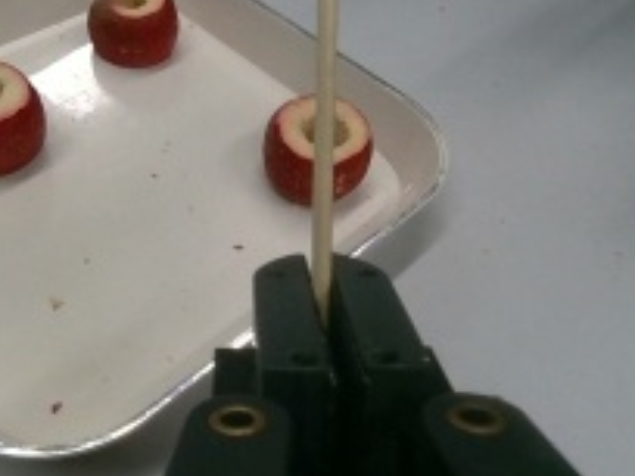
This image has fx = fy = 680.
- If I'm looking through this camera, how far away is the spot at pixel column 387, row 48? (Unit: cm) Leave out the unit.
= 25.5
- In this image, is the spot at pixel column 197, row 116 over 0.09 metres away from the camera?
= Yes
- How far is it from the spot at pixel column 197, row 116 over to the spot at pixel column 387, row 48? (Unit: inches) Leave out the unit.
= 3.3
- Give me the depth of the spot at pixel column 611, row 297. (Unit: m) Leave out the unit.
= 0.193
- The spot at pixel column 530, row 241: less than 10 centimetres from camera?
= No
